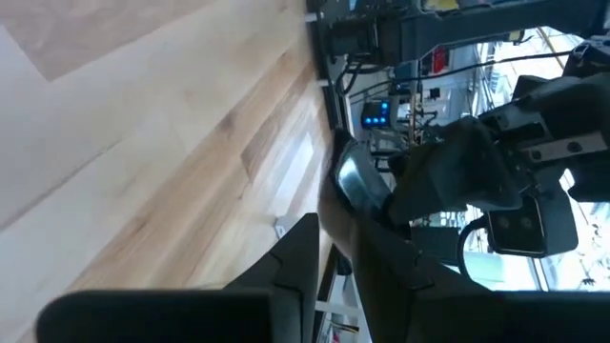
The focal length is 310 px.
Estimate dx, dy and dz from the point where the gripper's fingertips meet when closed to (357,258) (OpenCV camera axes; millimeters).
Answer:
(6, 7, -14)

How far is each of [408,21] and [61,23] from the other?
413 millimetres

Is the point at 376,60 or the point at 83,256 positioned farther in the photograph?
the point at 376,60

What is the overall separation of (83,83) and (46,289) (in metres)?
0.109

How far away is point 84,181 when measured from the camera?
0.170 m

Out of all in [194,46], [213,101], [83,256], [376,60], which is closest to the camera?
[83,256]

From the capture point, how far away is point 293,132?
0.441m

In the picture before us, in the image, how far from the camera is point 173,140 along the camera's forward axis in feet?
0.755

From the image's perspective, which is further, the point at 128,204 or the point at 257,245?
the point at 257,245

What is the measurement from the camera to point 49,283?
0.506 ft

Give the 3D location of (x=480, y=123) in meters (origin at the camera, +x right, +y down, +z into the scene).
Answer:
(0.112, -0.033, 0.197)

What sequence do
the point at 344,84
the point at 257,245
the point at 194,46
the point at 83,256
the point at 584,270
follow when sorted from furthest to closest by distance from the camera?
the point at 584,270 > the point at 344,84 > the point at 257,245 > the point at 194,46 > the point at 83,256

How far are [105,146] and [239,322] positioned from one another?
0.604 ft

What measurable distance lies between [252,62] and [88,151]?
203 mm

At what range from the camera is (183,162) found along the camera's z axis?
0.240 meters

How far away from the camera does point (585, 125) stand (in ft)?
0.532

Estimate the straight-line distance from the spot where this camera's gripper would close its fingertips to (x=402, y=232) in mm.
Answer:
107

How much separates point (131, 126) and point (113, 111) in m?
0.014

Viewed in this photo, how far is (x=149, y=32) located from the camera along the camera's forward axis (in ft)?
0.680

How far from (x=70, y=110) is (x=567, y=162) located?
281 mm

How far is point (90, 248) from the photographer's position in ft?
0.568

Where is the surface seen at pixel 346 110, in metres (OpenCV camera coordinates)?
(0.088, -0.137, 0.656)

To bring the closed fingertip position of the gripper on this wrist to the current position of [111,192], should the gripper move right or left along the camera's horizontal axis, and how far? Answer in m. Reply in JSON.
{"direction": "left", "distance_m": 0.127}

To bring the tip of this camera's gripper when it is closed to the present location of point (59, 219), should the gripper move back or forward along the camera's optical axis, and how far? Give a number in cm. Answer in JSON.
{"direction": "forward", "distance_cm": 4.9}

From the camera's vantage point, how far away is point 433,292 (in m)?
0.057

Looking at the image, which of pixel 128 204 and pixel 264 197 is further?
pixel 264 197

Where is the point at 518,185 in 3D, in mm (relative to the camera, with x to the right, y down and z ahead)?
(136, 7, 196)
